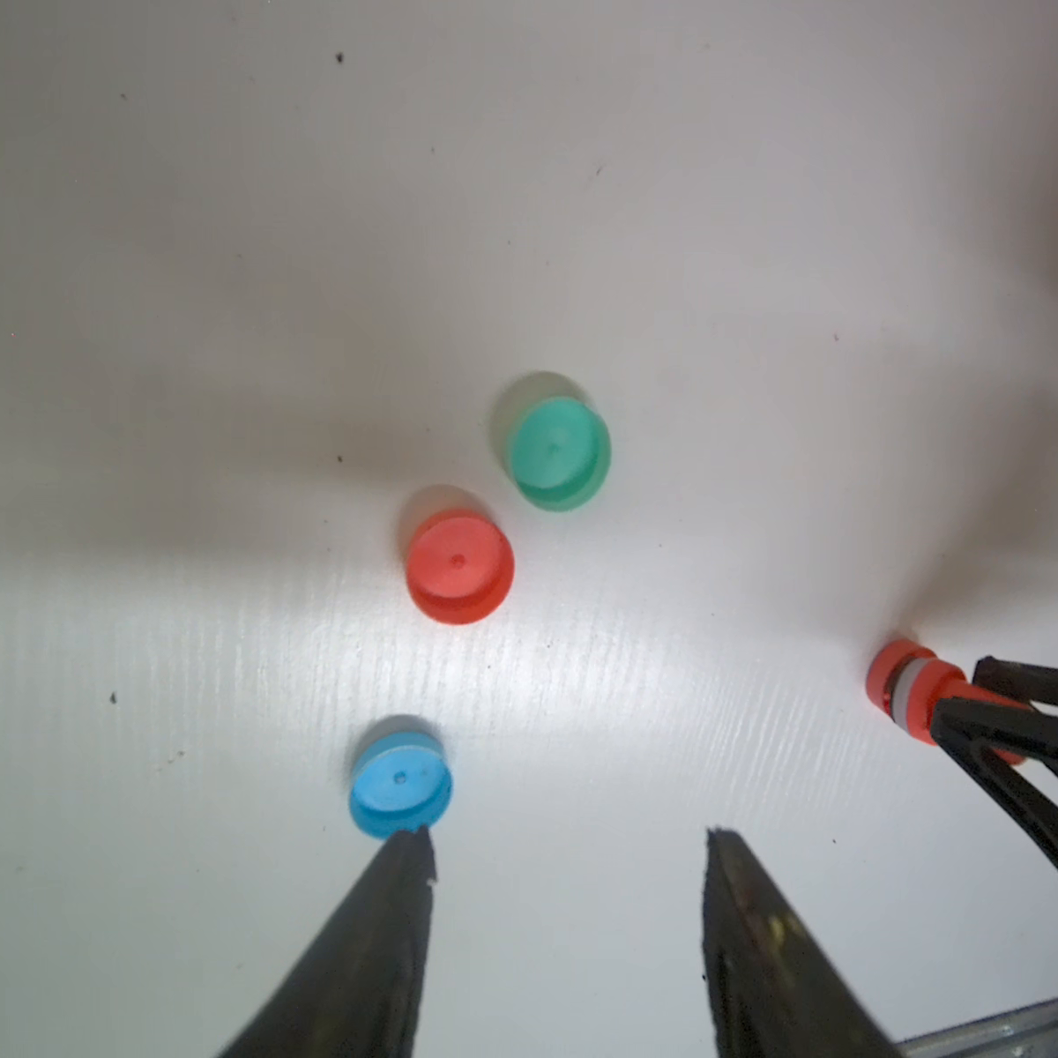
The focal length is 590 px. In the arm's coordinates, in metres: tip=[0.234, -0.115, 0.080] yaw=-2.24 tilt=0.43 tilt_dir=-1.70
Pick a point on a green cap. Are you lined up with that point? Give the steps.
Green cap: pixel (558, 451)
Spot straight below the gripper: (469, 663)
Gap right in the image ≈ 0.024 m
Gap up in the image ≈ 0.052 m
Image right, in the arm's axes = (cos(yaw), sin(yaw)) = (cos(-2.24), sin(-2.24)) = (-0.620, -0.784)
Image up, in the arm's axes = (-sin(yaw), cos(yaw)) = (0.784, -0.620)
Move = gap right × image right + gap up × image up = 0.024 × (-0.620, -0.784) + 0.052 × (0.784, -0.620) = (0.026, -0.051) m
New position = tip + move = (0.234, -0.115) + (0.026, -0.051) = (0.260, -0.166) m
Distance to move = √(0.026² + (-0.051)²) = 0.057 m
Lined up (within 0.02 m)? 0.057 ≥ 0.02, so no
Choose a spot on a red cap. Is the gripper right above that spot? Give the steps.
Red cap: pixel (457, 566)
Spot straight below the gripper: (469, 663)
Gap right in the image ≈ -0.003 m
Gap up in the image ≈ 0.027 m
Image right, in the arm's axes = (cos(yaw), sin(yaw)) = (cos(-2.24), sin(-2.24)) = (-0.620, -0.784)
Image up, in the arm's axes = (-sin(yaw), cos(yaw)) = (0.784, -0.620)
Move = gap right × image right + gap up × image up = -0.003 × (-0.620, -0.784) + 0.027 × (0.784, -0.620) = (0.023, -0.014) m
New position = tip + move = (0.234, -0.115) + (0.023, -0.014) = (0.257, -0.129) m
Distance to move = √(0.023² + (-0.014)²) = 0.027 m
Lined up (within 0.02 m)? 0.027 ≥ 0.02, so no
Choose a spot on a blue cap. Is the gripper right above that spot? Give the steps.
Blue cap: pixel (399, 786)
Spot straight below the gripper: (469, 663)
Gap right in the image ≈ -0.021 m
Gap up in the image ≈ -0.030 m
Image right, in the arm's axes = (cos(yaw), sin(yaw)) = (cos(-2.24), sin(-2.24)) = (-0.620, -0.784)
Image up, in the arm's axes = (-sin(yaw), cos(yaw)) = (0.784, -0.620)
Move = gap right × image right + gap up × image up = -0.021 × (-0.620, -0.784) + (-0.030) × (0.784, -0.620) = (-0.010, 0.035) m
New position = tip + move = (0.234, -0.115) + (-0.010, 0.035) = (0.224, -0.080) m
Distance to move = √((-0.010)² + 0.035²) = 0.036 m
Lined up (within 0.02 m)? 0.036 ≥ 0.02, so no
